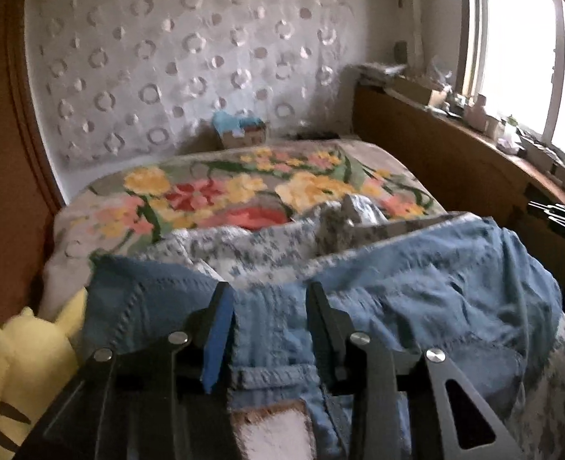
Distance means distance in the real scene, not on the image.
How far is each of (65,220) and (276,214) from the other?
704 millimetres

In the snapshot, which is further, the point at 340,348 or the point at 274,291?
the point at 274,291

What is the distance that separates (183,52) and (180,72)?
0.463 ft

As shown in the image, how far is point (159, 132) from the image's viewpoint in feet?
4.990

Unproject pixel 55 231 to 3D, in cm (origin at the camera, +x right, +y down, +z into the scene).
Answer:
(-73.4, 0.4, 59.9)

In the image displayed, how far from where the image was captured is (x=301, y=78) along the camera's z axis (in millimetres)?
1627

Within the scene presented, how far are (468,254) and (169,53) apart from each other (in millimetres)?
1747

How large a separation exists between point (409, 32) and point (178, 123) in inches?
73.29

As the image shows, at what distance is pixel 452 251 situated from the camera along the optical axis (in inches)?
12.61

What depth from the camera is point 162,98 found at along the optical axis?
1388mm

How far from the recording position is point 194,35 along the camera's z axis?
1.211 m

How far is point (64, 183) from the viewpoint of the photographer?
1.400 m

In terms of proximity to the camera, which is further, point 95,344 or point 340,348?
point 95,344

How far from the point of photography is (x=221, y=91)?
1.533 m

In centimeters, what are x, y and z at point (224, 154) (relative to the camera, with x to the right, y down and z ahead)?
(-25.9, -34.1, 111.6)

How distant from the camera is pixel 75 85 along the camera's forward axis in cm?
105.2

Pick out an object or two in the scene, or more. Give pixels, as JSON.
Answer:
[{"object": "yellow plush toy", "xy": [22, 365]}]

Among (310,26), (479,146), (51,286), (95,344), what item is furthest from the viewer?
(310,26)
